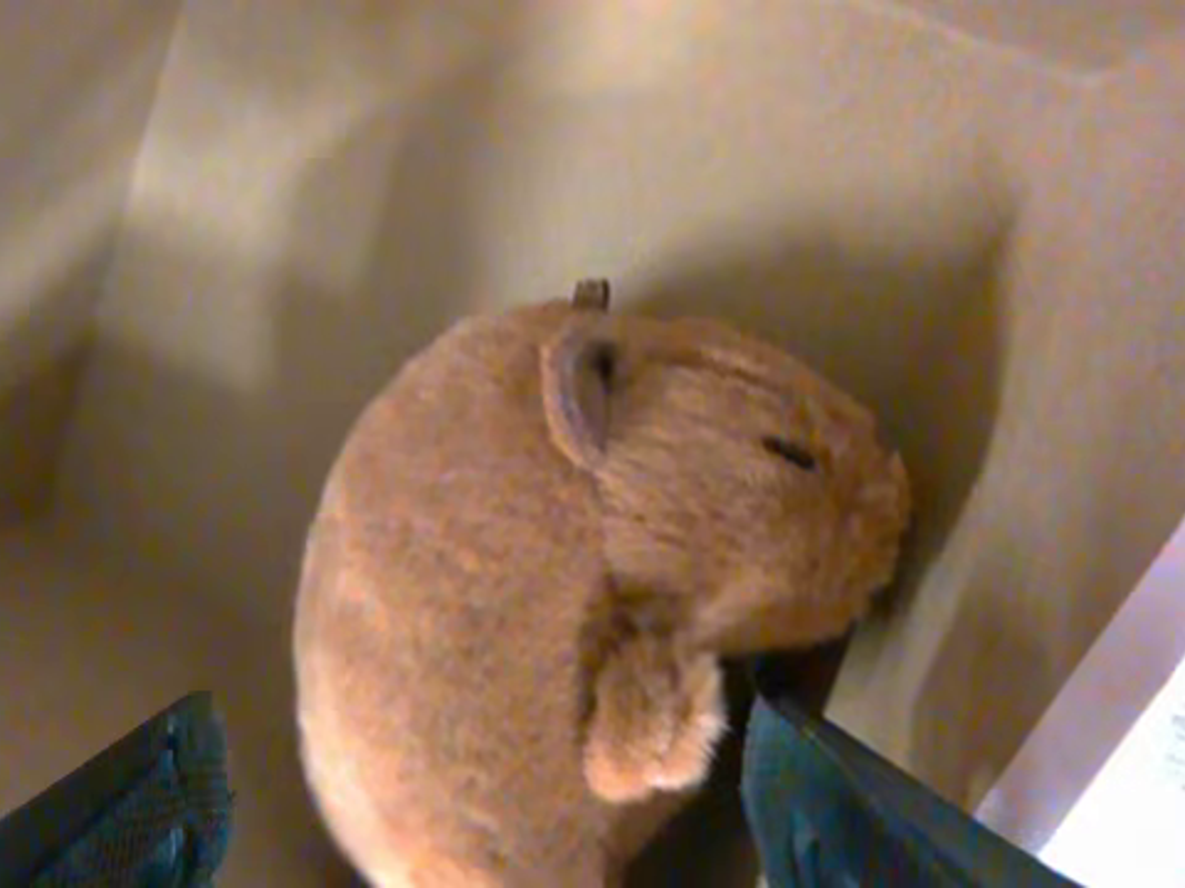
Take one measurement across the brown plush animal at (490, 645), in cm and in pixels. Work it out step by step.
Real size ≈ 10.1 cm
Endpoints: (329, 823), (764, 344)
Size in pixels = √((764 − 329)² + (823 − 344)²) = 647 px
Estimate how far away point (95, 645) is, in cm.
18.3
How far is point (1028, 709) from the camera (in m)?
0.08
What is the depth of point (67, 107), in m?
0.17
